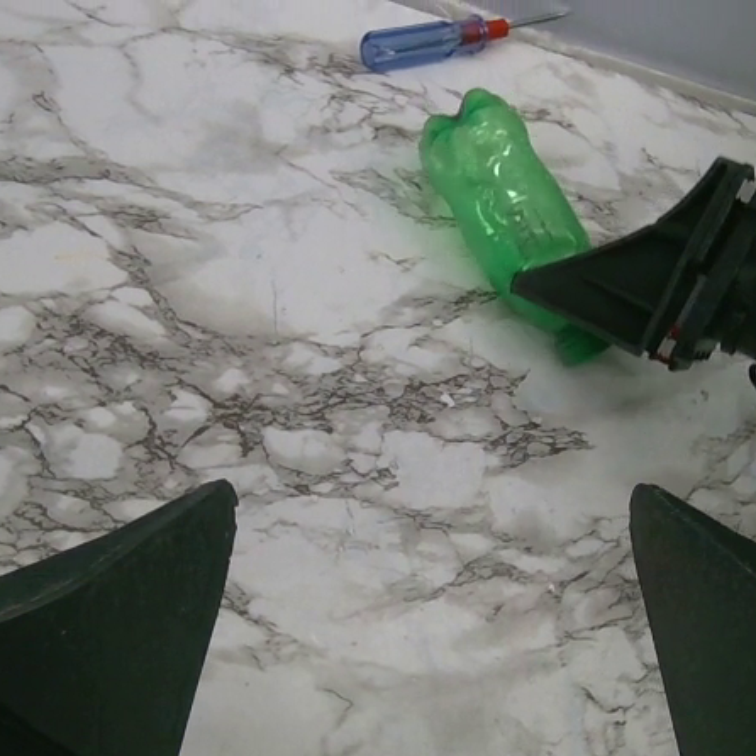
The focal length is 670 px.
Question: Sliding the green plastic bottle at (517, 221) straight sideways out of the frame, which way is the shorter trip, right or left?
(A) left
(B) right
Answer: (B)

Question: Rotating the image by a full turn, which half holds the green plastic bottle at (517, 221), left or right?
(A) right
(B) left
Answer: (A)

